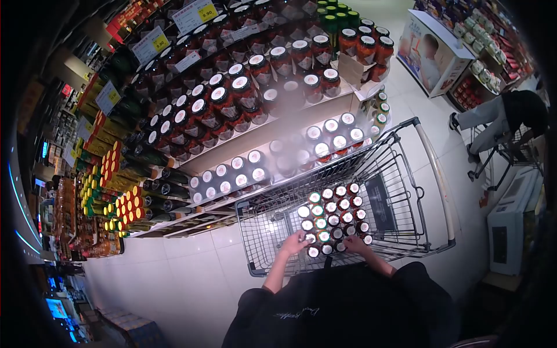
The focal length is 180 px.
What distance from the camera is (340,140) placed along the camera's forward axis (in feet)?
2.06

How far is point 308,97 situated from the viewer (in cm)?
62.8

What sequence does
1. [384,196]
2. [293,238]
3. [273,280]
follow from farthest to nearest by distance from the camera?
[384,196]
[293,238]
[273,280]

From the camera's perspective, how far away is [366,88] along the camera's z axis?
0.62 m

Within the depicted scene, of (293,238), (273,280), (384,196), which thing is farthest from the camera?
(384,196)

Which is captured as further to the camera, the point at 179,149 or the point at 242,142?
the point at 242,142

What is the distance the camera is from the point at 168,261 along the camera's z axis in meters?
1.85

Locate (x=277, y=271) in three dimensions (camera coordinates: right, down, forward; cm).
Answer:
(-2.3, 31.9, 49.5)

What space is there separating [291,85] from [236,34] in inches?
10.49

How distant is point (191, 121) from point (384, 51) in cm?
71.2

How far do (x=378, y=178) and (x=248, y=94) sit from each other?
0.65 metres

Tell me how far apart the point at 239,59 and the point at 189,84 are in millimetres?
214

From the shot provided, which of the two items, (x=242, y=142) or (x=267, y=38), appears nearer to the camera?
(x=267, y=38)

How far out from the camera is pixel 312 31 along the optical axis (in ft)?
1.71

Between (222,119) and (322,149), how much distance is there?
37.4 centimetres

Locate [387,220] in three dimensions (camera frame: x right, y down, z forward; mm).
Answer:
(462, 230, 691)

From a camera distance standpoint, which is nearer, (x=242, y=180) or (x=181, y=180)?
(x=242, y=180)

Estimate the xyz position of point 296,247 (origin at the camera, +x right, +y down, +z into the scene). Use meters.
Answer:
(0.041, 0.277, 0.592)

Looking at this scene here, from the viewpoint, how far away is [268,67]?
1.699ft

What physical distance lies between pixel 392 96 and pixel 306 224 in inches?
66.47

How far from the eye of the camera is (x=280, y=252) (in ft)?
1.80

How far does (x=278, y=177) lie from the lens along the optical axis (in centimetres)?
75.8

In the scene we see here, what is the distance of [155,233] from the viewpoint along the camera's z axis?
118.1 centimetres
